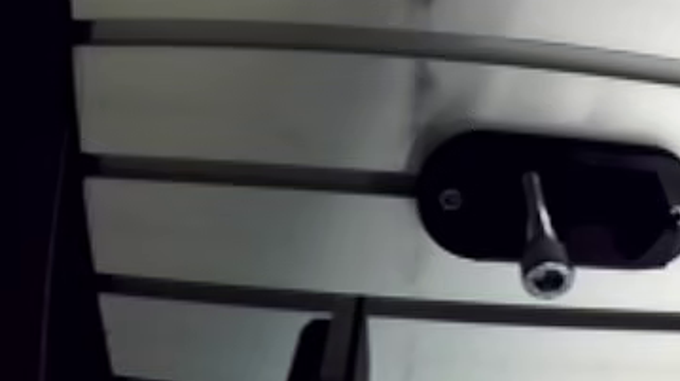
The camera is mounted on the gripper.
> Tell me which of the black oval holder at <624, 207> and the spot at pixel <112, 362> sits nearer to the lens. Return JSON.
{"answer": "black oval holder at <624, 207>"}
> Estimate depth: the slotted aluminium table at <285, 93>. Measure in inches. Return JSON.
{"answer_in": 9.7}
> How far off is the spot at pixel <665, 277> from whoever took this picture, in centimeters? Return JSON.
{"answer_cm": 26.0}
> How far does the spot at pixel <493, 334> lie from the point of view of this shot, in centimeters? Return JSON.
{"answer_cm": 27.5}
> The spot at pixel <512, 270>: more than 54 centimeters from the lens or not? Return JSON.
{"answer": false}
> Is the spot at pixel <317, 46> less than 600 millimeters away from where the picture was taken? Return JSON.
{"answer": true}
